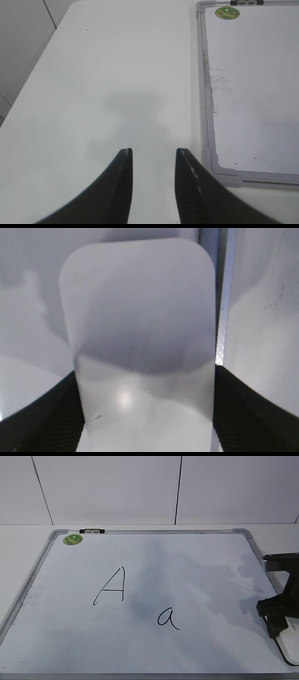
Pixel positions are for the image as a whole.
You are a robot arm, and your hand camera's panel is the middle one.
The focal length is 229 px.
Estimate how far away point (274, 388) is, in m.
0.165
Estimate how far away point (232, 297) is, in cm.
13.8
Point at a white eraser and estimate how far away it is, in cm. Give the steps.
Location: (140, 322)
Edge pixels: (69, 344), (215, 344)
Apparent span = 215 - 69 = 146 px
Physical span ≈ 6.0 cm
Distance = focal length × physical span / apparent span = 229 × 6.0 / 146 = 9.4 cm
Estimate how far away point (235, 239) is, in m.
0.118
